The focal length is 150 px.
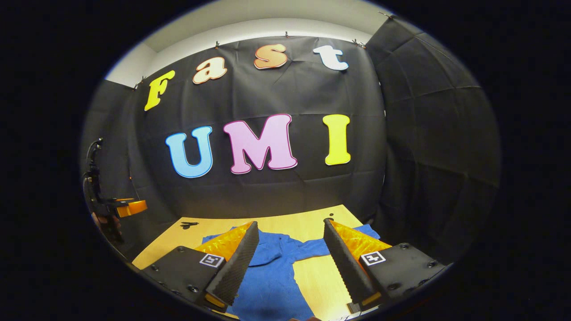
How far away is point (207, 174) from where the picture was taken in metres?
0.716

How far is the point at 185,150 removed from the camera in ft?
2.204

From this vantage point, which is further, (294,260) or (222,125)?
(222,125)

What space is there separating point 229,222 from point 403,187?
107.1 centimetres

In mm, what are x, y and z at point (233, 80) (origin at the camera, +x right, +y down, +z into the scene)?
(-300, -534, 621)

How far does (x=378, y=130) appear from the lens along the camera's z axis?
69.8 centimetres

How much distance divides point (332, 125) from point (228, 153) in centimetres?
57.4

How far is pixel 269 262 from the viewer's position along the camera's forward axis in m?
0.381

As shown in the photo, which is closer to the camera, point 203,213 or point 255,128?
point 255,128

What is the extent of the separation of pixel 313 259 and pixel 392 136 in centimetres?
83.8

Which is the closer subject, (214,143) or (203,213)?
(214,143)

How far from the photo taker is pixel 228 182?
2.413 feet

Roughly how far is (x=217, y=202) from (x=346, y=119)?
3.055 feet

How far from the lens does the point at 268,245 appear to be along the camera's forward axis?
486 mm

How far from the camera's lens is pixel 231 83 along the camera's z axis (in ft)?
2.044

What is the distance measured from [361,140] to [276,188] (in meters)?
0.574

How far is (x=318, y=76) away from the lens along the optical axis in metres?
0.635

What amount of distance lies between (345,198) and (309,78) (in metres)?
0.832

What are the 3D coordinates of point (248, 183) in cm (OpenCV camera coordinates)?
(-21.1, 11.6, 74.4)

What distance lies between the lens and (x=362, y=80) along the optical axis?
2.068 feet

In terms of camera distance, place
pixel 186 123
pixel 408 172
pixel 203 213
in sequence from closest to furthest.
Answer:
pixel 408 172 → pixel 186 123 → pixel 203 213

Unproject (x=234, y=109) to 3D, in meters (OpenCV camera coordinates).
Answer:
(-0.277, -0.333, 0.657)

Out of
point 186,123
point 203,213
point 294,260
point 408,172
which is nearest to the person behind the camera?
point 294,260
